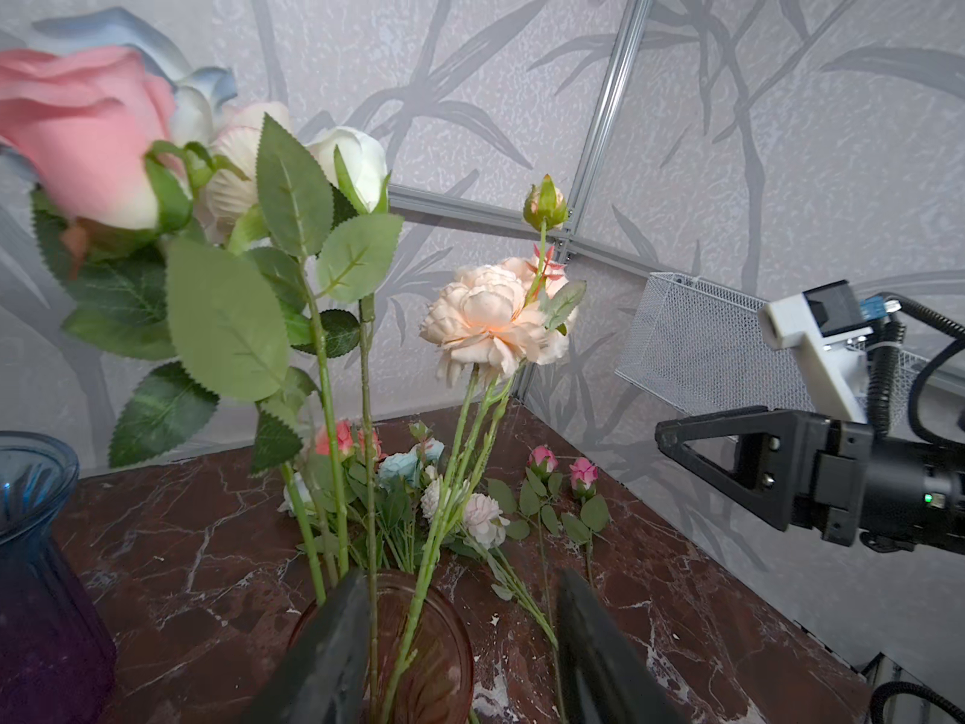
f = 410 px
To bring the jaws onto the purple vase at (6, 644) vertically in the wrist view, the gripper should travel 17.6 centimeters down.
The fingertips would draw level with the purple vase at (6, 644) after a forward move of 9.6 centimeters.
The side-to-side move that centers the gripper on the purple vase at (6, 644) is 28.5 centimeters to the left.
